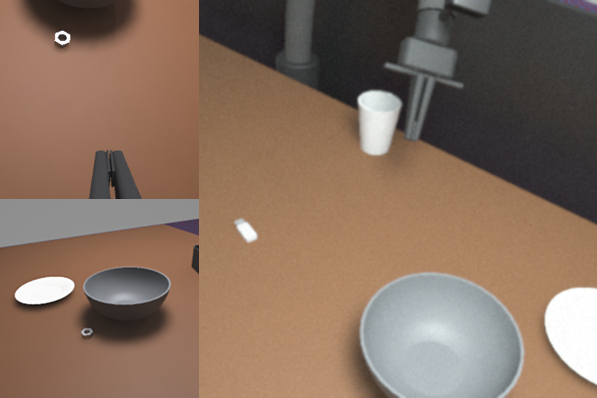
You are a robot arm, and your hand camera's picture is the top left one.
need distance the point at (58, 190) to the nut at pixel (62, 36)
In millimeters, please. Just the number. 196
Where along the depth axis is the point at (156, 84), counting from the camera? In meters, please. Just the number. 0.355
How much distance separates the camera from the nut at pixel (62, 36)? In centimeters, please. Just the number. 34.4
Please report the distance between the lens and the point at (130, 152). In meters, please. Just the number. 0.312
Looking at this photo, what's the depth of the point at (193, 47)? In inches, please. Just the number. 15.6
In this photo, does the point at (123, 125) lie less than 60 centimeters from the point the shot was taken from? yep
